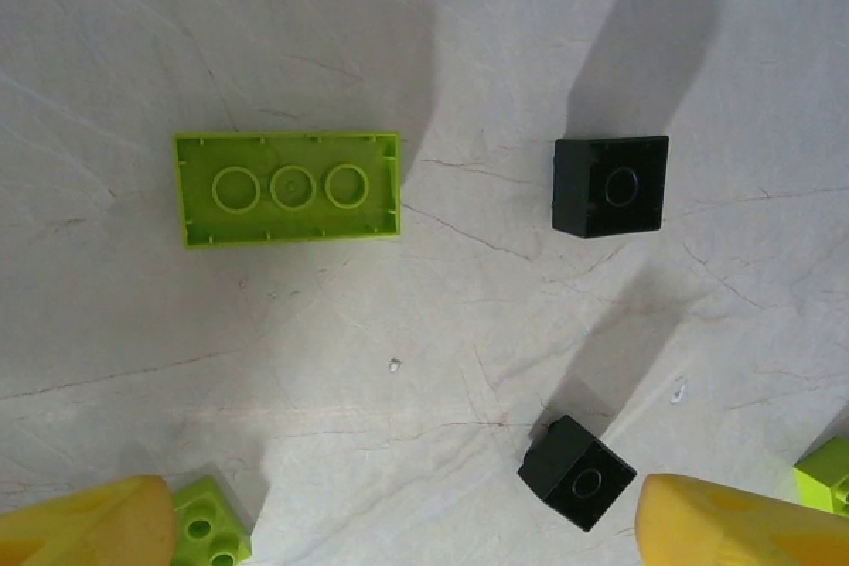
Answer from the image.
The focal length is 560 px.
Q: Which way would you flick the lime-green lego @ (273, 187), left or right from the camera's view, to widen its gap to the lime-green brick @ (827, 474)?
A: Left.
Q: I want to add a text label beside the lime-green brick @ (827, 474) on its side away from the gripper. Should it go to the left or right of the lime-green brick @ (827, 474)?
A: Right.
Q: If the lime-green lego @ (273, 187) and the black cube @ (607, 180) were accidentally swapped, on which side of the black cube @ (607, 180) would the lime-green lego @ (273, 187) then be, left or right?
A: Right.
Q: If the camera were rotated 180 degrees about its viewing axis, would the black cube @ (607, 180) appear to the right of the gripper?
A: No.
